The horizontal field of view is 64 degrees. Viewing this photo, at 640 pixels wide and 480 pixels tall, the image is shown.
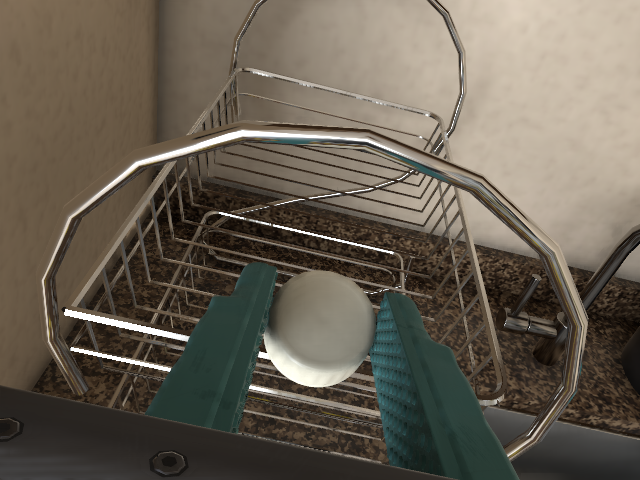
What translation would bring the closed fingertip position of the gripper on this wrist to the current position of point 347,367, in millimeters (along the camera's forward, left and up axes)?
(-15, -8, -17)

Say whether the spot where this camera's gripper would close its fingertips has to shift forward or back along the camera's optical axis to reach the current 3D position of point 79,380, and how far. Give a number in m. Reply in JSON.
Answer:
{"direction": "forward", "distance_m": 0.056}

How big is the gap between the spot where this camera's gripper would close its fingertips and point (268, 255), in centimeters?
48.8

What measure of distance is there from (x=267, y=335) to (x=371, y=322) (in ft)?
0.121

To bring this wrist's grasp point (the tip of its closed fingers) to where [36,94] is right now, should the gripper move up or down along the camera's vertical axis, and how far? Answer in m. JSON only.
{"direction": "up", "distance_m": 0.127}

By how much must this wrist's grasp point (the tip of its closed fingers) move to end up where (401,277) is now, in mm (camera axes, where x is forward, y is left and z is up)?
(379, -89, -17)

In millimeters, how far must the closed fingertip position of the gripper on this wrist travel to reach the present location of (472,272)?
157

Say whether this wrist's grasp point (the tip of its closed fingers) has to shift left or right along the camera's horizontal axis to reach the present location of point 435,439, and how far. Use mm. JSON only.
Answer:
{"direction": "right", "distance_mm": 22}

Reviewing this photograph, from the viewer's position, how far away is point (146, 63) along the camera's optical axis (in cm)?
55.2

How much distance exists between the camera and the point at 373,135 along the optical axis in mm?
152

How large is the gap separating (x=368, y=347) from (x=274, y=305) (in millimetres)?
35

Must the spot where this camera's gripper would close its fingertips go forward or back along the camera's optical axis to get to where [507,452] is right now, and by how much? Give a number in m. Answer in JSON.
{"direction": "forward", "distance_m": 0.057}

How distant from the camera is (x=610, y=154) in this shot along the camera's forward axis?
23.65 inches

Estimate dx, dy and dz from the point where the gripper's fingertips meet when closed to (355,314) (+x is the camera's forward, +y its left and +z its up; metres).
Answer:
(-0.005, -0.011, -0.001)

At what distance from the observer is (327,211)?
2.225 ft

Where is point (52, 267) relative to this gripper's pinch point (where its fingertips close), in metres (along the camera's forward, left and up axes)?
(0.012, 0.105, 0.014)

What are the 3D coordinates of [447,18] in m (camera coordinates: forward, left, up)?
(0.444, -0.111, 0.193)

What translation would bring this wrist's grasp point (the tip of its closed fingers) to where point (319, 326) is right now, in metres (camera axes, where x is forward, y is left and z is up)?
(-0.010, 0.002, -0.005)

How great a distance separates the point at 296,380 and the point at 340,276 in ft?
0.131

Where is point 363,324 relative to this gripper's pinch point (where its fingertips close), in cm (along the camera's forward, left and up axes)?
(-0.7, -1.4, -0.4)
